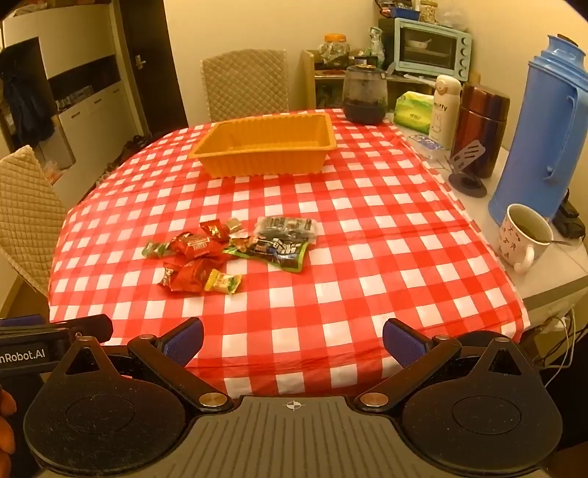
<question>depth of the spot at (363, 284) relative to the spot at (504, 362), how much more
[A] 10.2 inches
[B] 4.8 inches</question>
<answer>A</answer>
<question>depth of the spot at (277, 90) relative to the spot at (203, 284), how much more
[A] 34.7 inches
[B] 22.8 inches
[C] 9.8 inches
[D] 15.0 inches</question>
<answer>A</answer>
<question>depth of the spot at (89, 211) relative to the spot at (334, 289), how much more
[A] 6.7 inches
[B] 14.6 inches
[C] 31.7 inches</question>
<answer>A</answer>
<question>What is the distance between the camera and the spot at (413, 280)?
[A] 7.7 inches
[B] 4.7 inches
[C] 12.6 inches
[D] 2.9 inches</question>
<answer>C</answer>
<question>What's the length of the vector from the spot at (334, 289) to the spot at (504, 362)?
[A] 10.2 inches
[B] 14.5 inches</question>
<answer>A</answer>
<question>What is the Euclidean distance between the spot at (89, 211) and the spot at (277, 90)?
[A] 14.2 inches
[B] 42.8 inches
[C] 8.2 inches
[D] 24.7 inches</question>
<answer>B</answer>
